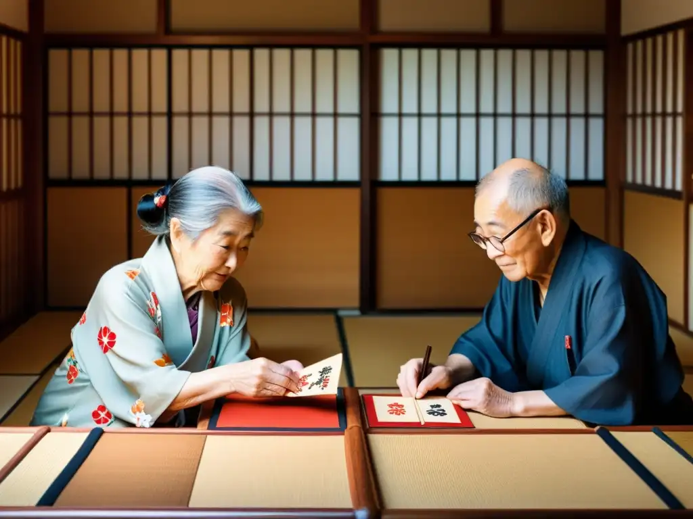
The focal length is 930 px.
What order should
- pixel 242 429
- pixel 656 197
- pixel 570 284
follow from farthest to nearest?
pixel 656 197, pixel 570 284, pixel 242 429

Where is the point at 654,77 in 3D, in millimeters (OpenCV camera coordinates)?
(1877, -1111, 5680)

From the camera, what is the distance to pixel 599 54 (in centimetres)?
617

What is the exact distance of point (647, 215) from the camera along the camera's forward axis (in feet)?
18.8

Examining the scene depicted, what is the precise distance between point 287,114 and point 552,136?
1.77 m

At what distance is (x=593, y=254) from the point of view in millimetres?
2426

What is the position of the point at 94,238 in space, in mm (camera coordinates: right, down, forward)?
(-1658, -136, 6137)

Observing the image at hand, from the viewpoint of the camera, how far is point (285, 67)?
6.09 meters

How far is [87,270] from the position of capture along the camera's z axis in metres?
6.16

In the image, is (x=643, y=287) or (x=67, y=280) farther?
(x=67, y=280)

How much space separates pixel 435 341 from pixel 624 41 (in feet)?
8.14

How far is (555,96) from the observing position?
619 cm

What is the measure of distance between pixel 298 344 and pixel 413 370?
272 centimetres

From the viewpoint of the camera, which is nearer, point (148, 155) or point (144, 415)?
point (144, 415)

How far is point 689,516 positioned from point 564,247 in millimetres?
996

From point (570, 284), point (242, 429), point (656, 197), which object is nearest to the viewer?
point (242, 429)

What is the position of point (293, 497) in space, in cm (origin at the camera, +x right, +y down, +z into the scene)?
(-9, 42, 166)

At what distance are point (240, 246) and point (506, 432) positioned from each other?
0.88m

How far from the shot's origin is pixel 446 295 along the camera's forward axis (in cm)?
625

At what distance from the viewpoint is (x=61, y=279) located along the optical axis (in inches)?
243

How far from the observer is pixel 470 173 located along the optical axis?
20.4 ft

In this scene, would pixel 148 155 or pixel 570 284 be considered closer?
pixel 570 284

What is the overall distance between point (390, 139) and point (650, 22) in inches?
68.9
